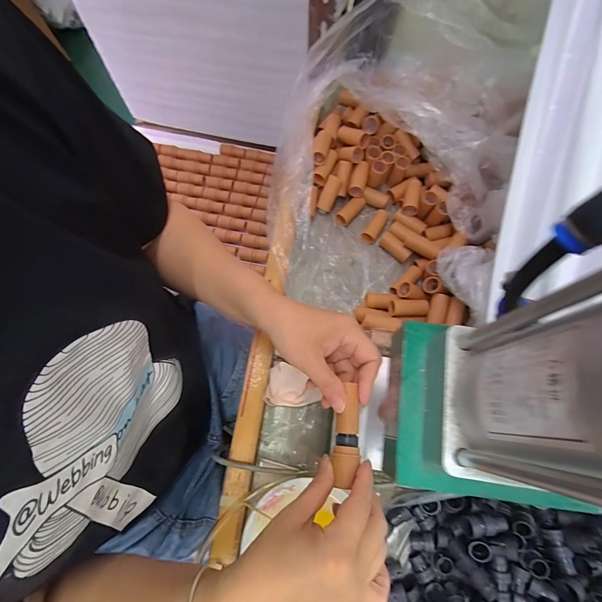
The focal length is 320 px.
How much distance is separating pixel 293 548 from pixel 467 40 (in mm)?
511

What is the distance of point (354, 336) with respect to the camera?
285 mm

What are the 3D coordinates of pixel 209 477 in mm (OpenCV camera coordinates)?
(-135, 264, 452)

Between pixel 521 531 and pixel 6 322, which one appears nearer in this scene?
pixel 6 322

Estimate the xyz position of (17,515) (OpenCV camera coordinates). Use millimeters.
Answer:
(-159, 121, 171)

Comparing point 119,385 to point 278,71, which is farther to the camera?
point 278,71

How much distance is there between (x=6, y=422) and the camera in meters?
0.160

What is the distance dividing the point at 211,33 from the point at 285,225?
46.6cm

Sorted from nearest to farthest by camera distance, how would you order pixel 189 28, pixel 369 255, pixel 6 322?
pixel 6 322
pixel 369 255
pixel 189 28

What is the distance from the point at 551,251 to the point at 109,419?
0.914ft

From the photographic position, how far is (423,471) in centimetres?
16.0

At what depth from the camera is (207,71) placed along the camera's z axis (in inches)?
27.84

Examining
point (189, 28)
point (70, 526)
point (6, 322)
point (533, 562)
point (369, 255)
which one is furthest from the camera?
point (189, 28)

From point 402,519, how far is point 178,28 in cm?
87.3

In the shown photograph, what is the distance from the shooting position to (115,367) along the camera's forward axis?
23.1 cm

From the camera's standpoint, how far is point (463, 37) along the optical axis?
0.367 m

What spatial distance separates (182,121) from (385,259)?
2.289 feet

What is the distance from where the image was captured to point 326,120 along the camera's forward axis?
0.498 m

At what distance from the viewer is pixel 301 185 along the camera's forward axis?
1.387 ft

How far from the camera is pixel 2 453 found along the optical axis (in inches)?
6.23

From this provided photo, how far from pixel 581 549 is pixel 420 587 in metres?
0.159

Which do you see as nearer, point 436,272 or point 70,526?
point 70,526

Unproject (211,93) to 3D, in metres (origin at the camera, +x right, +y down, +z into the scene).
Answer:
(-0.197, -0.453, 0.757)
